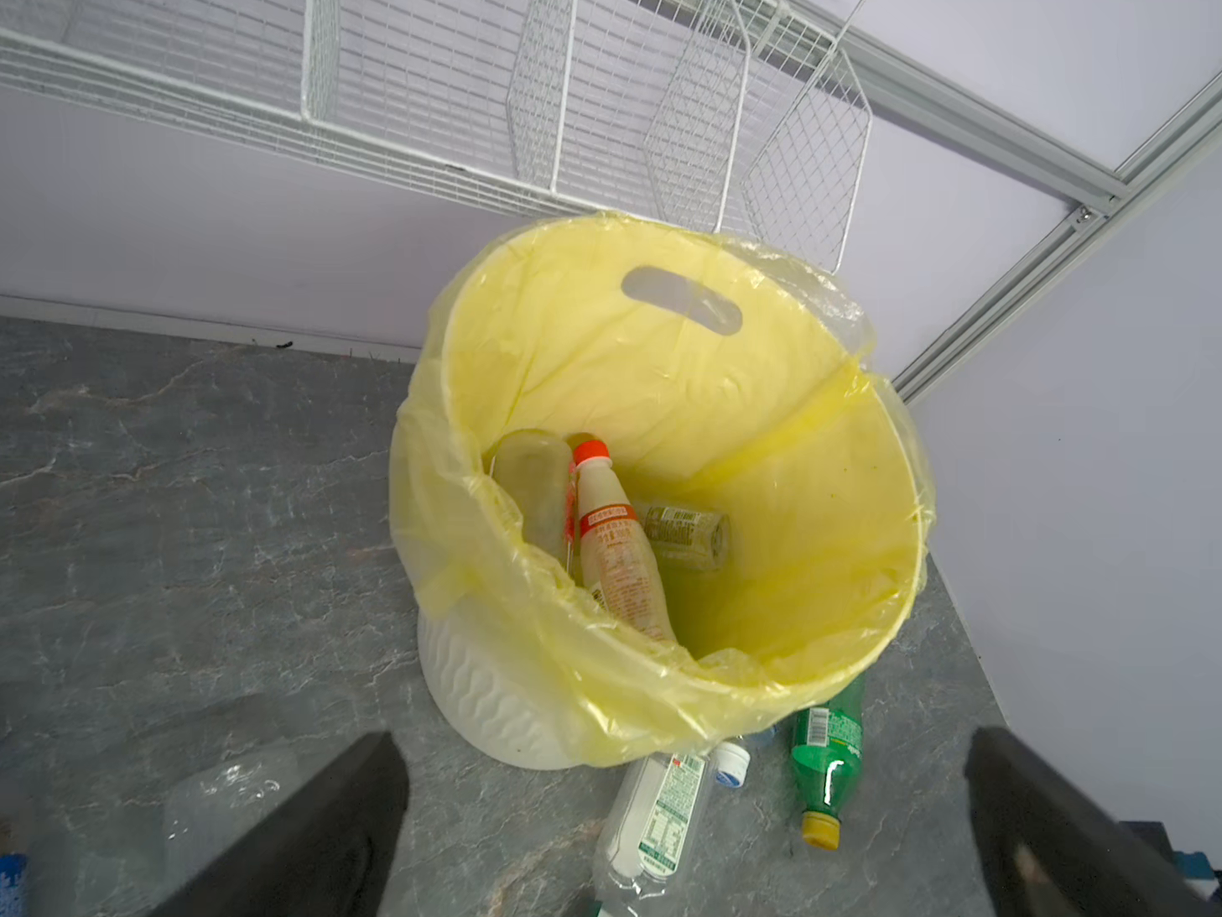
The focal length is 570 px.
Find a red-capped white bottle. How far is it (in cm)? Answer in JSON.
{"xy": [615, 548], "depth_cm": 40.1}
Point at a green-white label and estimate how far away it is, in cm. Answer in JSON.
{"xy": [676, 796], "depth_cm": 41.2}
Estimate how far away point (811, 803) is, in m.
0.484
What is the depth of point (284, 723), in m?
0.384
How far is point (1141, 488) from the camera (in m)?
0.616
